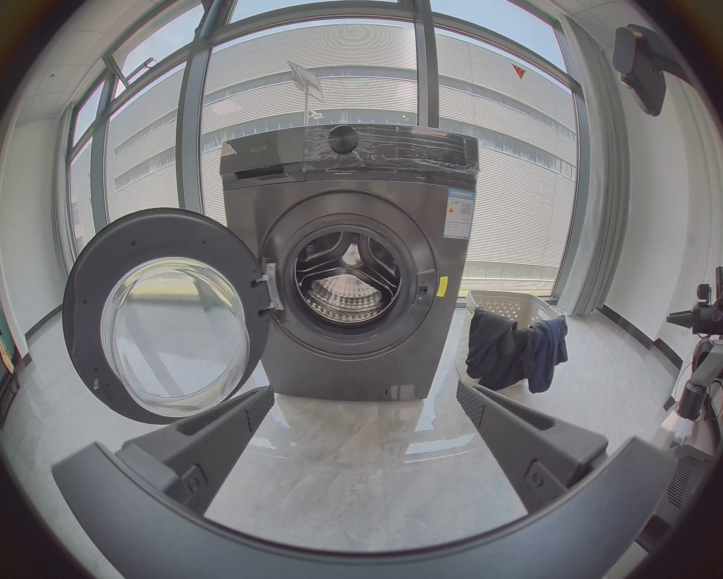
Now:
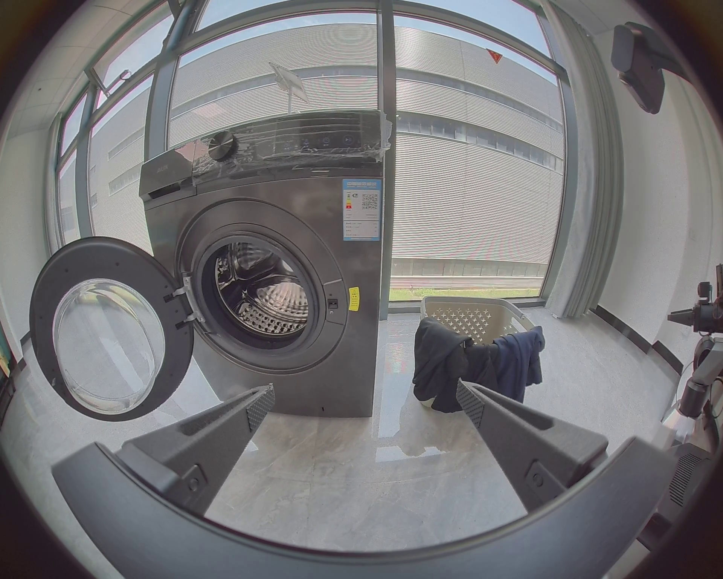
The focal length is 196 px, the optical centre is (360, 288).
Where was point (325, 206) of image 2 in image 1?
[433, 208]
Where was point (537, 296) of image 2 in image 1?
[549, 296]
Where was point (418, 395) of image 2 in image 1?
[472, 374]
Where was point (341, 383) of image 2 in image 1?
[412, 365]
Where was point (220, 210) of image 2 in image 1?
[329, 199]
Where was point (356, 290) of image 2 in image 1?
[445, 278]
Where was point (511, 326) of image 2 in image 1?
[538, 316]
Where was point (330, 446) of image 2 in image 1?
[394, 427]
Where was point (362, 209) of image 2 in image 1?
[460, 214]
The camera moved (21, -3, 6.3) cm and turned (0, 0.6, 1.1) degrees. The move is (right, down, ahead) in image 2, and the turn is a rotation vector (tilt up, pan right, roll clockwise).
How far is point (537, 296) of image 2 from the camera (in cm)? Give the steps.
Match in image 1: (549, 296)
Lens distortion: too large to triangulate
Depth by eye ≈ 136.6 cm
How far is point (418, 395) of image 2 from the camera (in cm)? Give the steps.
Match in image 1: (472, 374)
Lens distortion: too large to triangulate
Depth by eye ≈ 52.5 cm
